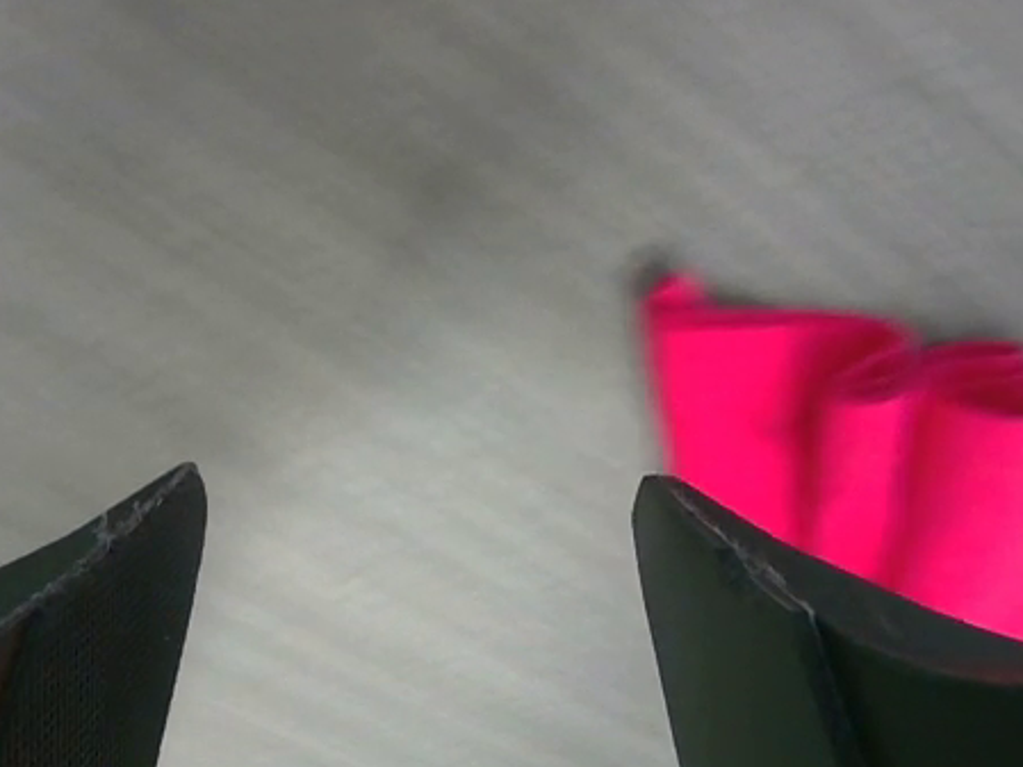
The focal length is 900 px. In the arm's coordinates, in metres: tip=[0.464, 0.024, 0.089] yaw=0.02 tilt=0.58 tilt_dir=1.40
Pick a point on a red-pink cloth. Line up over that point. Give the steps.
Red-pink cloth: pixel (974, 485)
Spot straight below the gripper: (392, 362)
Offset right in the image ≈ 0.148 m
Offset up in the image ≈ -0.034 m
Image right, in the arm's axes = (cos(yaw), sin(yaw)) = (cos(0.02), sin(0.02)) = (1.000, 0.020)
Image up, in the arm's axes = (-sin(yaw), cos(yaw)) = (-0.020, 1.000)
Move = offset right * image right + offset up * image up = 0.148 * (1.000, 0.020) + (-0.034) * (-0.020, 1.000) = (0.149, -0.031) m
Goal = tip + move = (0.464, 0.024) + (0.149, -0.031) = (0.613, -0.007) m
Length of the move = sqrt(0.149^2 + (-0.031)^2) = 0.152 m
Lined up before moving (within 0.02 m)? 0.152 >= 0.02, so no
